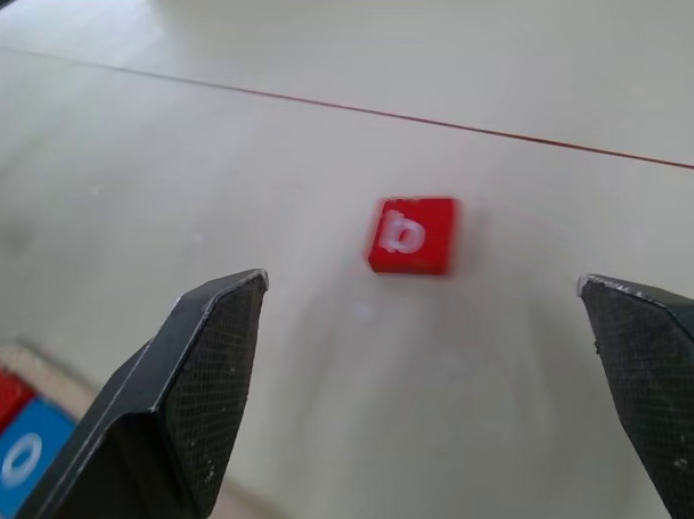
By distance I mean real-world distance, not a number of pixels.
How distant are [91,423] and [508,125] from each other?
0.17m

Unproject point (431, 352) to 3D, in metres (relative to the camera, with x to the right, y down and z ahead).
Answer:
(0.025, 0.027, 0.133)

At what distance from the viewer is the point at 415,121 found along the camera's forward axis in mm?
197

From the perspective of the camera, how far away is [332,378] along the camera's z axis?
135 mm

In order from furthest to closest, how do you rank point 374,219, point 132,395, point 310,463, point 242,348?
1. point 374,219
2. point 310,463
3. point 242,348
4. point 132,395

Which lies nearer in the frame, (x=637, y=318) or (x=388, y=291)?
(x=637, y=318)

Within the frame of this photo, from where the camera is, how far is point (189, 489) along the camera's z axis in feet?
0.21

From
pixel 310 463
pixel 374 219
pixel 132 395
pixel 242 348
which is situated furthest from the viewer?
pixel 374 219

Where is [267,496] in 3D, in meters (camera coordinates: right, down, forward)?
(-0.021, 0.062, 0.117)

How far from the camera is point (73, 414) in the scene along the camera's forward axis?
0.480 ft

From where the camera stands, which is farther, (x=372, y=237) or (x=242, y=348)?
(x=372, y=237)

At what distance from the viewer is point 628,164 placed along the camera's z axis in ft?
0.51

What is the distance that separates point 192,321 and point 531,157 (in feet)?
0.47

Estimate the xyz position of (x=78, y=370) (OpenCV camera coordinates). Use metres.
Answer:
(-0.098, 0.041, 0.163)

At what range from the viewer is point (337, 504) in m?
0.11

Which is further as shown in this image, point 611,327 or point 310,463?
point 310,463

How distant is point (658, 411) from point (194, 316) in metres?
0.08

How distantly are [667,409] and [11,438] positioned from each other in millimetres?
181

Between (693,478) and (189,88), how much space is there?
29.2cm

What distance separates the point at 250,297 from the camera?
9.2 centimetres

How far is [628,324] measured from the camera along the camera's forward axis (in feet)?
0.27

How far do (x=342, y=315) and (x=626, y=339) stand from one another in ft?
0.28

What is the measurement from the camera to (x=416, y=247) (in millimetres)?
147
